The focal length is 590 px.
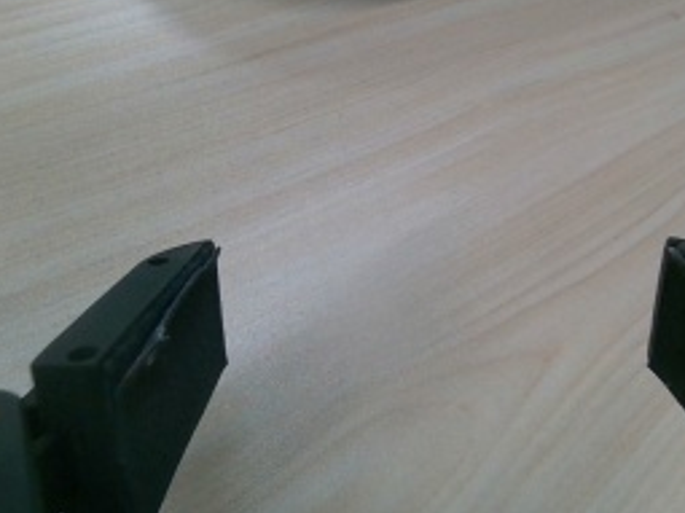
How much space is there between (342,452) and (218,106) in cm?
10.0

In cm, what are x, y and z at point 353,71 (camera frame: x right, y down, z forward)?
(0.4, -6.0, 18.6)

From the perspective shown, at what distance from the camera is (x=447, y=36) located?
0.20m

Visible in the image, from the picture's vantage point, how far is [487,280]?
162 millimetres

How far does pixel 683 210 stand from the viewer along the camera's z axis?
191 millimetres

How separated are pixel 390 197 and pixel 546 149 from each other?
2.42 inches

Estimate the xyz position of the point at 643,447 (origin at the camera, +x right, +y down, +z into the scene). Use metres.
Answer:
(0.079, 0.050, 0.149)

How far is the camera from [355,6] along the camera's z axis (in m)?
0.20

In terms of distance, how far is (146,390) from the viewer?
0.238ft

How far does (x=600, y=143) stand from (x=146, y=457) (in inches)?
7.07

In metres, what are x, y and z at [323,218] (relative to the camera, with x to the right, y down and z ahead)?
(-0.005, -0.010, 0.159)

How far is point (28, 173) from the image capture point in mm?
147

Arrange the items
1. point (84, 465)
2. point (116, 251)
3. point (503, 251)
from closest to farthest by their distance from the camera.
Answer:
point (84, 465) < point (116, 251) < point (503, 251)

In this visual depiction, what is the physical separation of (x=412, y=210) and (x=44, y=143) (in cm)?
9.8

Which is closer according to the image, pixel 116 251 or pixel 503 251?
pixel 116 251

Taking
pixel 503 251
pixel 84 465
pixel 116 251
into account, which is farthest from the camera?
pixel 503 251

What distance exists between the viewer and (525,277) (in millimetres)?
165

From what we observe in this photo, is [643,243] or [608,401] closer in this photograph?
[608,401]

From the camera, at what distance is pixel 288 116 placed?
172 millimetres

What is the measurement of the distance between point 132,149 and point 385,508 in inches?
4.29

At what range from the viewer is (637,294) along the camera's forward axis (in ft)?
0.56

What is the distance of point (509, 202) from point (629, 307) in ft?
0.15

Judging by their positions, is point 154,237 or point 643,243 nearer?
point 154,237
